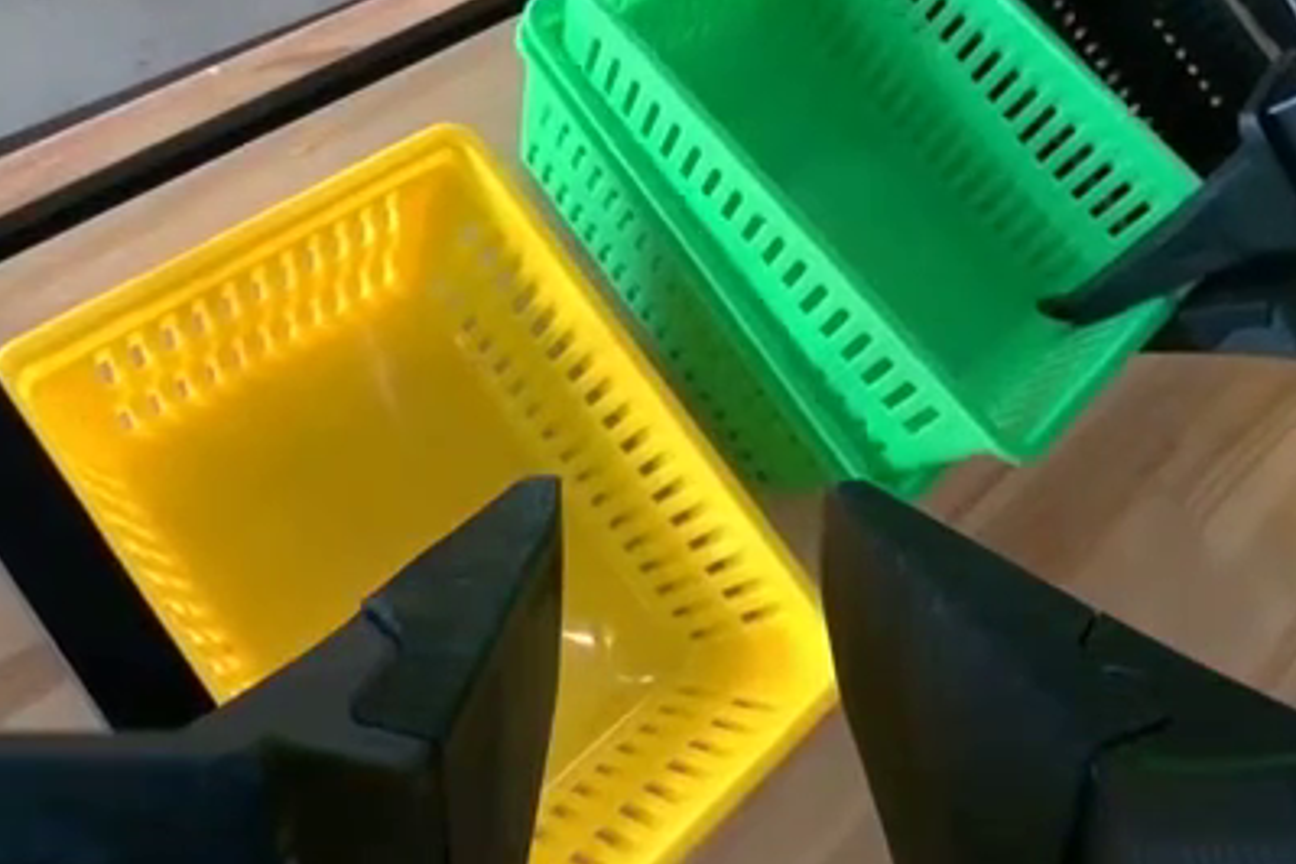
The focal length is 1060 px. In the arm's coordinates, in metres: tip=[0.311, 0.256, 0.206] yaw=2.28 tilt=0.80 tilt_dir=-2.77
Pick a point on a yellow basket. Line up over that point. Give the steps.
Yellow basket: pixel (381, 469)
Where the gripper would land: (406, 692)
Error right in the picture ~ -0.017 m
Error up in the picture ~ 0.049 m
Picture right, in the arm's axes = (cos(yaw), sin(yaw)) = (cos(2.28), sin(2.28)) = (-0.651, 0.759)
Picture up, in the arm's axes = (-sin(yaw), cos(yaw)) = (-0.759, -0.651)
Move = error right * picture right + error up * picture up = -0.017 * (-0.651, 0.759) + 0.049 * (-0.759, -0.651) = (-0.026, -0.045) m
Goal = tip + move = (0.311, 0.256) + (-0.026, -0.045) = (0.285, 0.211) m
Length of the move = sqrt((-0.026)**2 + (-0.045)**2) = 0.052 m
Lined up to begin with (within 0.02 m)? 0.052 >= 0.02, so no
